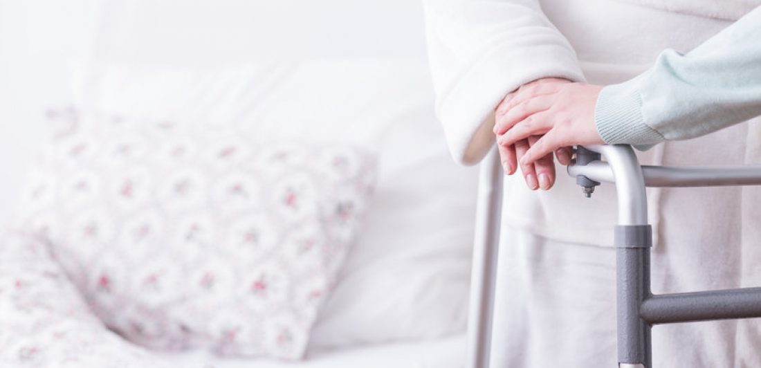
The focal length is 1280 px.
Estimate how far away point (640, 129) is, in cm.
109.5
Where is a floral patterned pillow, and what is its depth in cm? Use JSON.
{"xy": [197, 230], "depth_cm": 184.0}
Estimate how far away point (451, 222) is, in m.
1.989
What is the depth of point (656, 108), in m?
1.077
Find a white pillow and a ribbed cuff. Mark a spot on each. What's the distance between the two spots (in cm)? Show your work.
White pillow: pixel (353, 113), depth: about 211.4 cm
Ribbed cuff: pixel (623, 116), depth: about 110.6 cm
Gap across the image: about 26.1 cm
Depth gap = 211.4 - 110.6 = 100.8 cm
Distance = sqrt(gap across the image^2 + depth gap^2) = sqrt(26.1^2 + 100.8^2) = 104.1 cm
